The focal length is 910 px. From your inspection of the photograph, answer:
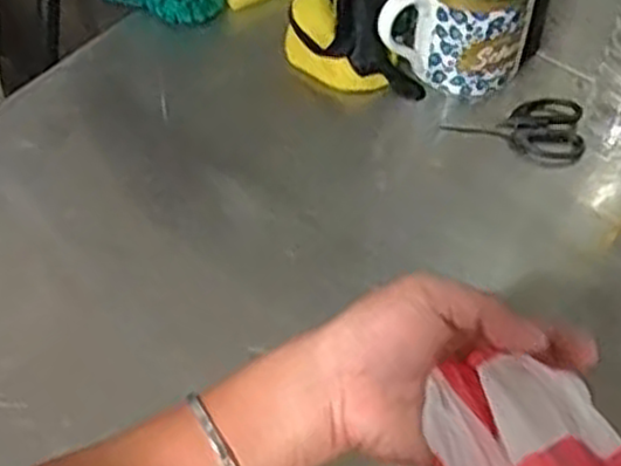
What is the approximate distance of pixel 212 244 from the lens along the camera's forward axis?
667mm

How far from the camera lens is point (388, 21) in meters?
0.699

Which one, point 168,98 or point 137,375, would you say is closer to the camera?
point 137,375

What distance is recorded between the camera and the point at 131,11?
0.819m

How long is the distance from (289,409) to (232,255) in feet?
0.892

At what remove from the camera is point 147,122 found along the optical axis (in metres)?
0.767

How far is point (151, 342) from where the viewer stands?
0.638 m

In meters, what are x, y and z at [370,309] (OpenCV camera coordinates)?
(0.026, 0.034, 0.405)

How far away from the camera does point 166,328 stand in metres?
0.642

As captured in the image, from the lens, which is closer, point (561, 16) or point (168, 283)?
point (168, 283)

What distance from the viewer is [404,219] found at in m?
0.806

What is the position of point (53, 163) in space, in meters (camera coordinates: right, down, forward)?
(-0.213, -0.058, 0.740)

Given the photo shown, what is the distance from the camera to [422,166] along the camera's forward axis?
2.619ft

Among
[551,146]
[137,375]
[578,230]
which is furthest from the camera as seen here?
[578,230]

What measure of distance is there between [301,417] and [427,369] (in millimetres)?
60

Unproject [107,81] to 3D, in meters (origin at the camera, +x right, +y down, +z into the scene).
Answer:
(-0.176, -0.131, 0.778)

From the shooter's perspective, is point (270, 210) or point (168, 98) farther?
point (168, 98)

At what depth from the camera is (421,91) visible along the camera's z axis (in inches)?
28.97

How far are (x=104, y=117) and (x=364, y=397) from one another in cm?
44.9

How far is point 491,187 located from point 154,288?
1.036 feet

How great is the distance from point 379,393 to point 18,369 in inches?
12.40

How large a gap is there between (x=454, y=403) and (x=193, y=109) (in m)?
0.449

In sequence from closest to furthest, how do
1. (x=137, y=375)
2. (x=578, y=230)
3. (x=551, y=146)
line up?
(x=137, y=375) < (x=551, y=146) < (x=578, y=230)
